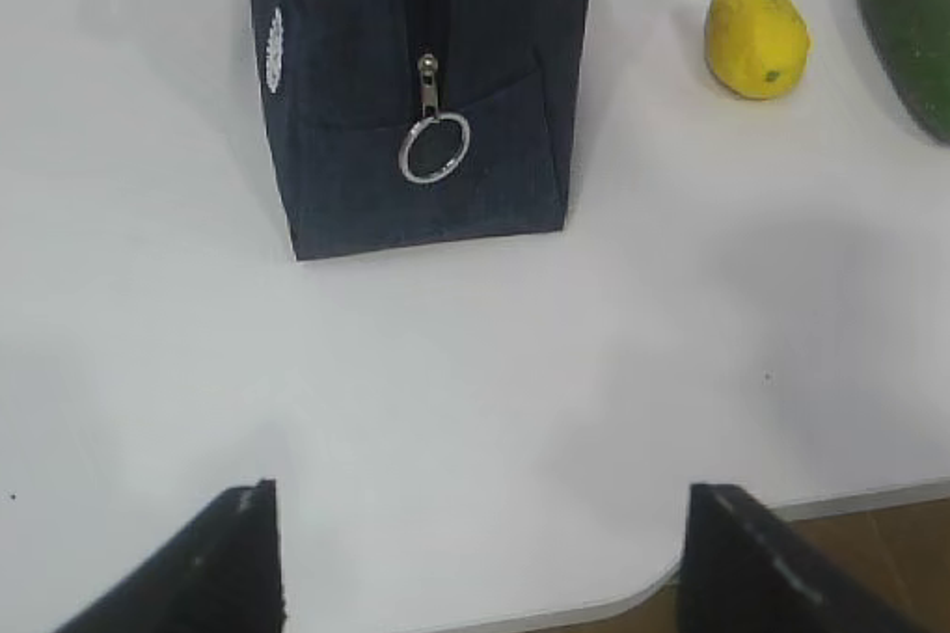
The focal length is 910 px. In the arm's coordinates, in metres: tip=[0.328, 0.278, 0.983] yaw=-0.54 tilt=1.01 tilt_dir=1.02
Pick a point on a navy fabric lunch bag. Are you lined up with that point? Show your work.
Navy fabric lunch bag: at (410, 62)
Where the gripper would land if lowered vertically: below the picture
Error right in the picture ≈ -0.022 m
Error up in the picture ≈ 0.245 m
Picture right, in the arm's axes = (cos(yaw), sin(yaw)) = (cos(-0.54), sin(-0.54)) = (0.858, -0.514)
Picture up, in the arm's axes = (-sin(yaw), cos(yaw)) = (0.514, 0.858)
Move = error right × picture right + error up × picture up = -0.022 × (0.858, -0.514) + 0.245 × (0.514, 0.858) = (0.107, 0.222) m
New position = tip + move = (0.328, 0.278) + (0.107, 0.222) = (0.435, 0.500) m
Length of the move = √(0.107² + 0.222²) = 0.246 m
Lined up (within 0.02 m)? 0.246 ≥ 0.02, so no
